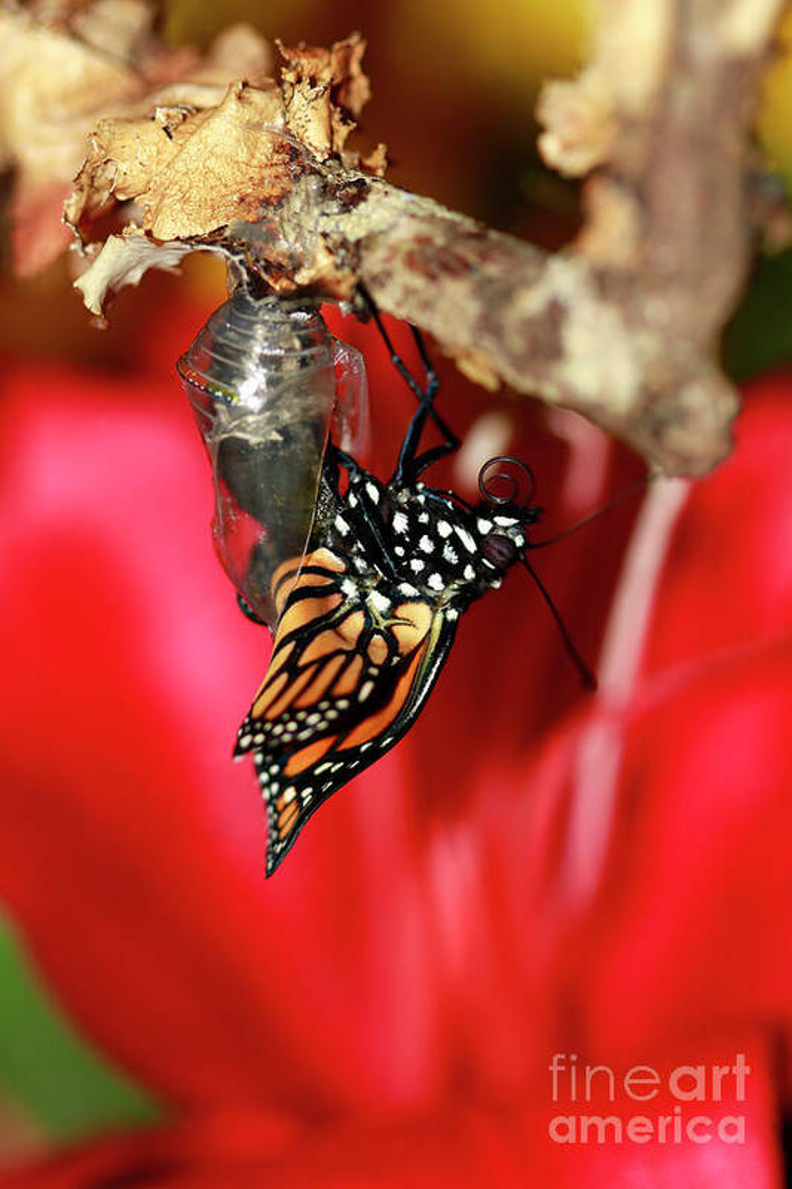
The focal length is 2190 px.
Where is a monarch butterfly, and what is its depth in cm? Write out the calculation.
Location: (345, 575)
Edge pixels: (278, 865), (314, 326)
Apparent size = sqrt((314 - 278)**2 + (865 - 326)**2) = 540 px
True size ~ 4.6 cm
Distance from the camera = focal length * true size / apparent size = 2190 * 4.6 / 540 = 18.7 cm
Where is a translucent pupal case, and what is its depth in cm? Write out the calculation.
Location: (268, 427)
Edge pixels: (262, 617), (274, 296)
Apparent size = sqrt((274 - 262)**2 + (617 - 296)**2) = 321 px
True size ~ 2.5 cm
Distance from the camera = focal length * true size / apparent size = 2190 * 2.5 / 321 = 17.1 cm
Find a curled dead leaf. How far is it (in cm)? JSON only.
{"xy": [125, 265], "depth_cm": 16.8}
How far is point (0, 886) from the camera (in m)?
0.263
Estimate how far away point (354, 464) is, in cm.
18.7
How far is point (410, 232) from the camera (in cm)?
14.9
